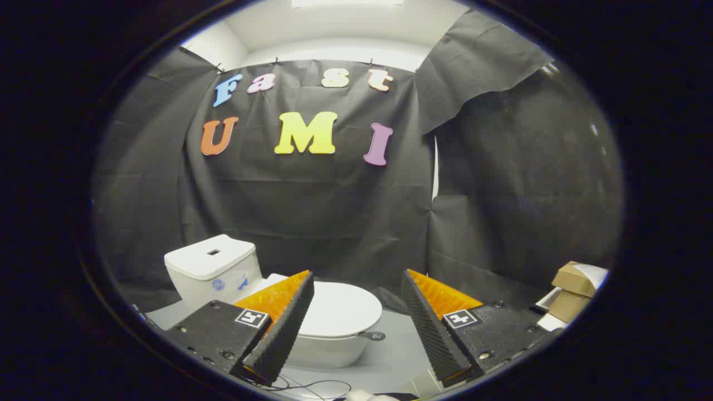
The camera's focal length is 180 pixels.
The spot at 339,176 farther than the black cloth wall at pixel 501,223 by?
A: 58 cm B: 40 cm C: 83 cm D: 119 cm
A

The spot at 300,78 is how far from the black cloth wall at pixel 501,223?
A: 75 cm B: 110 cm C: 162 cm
C

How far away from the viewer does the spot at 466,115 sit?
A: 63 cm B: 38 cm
A

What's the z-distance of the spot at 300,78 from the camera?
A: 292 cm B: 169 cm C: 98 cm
C

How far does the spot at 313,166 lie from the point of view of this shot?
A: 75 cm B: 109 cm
B

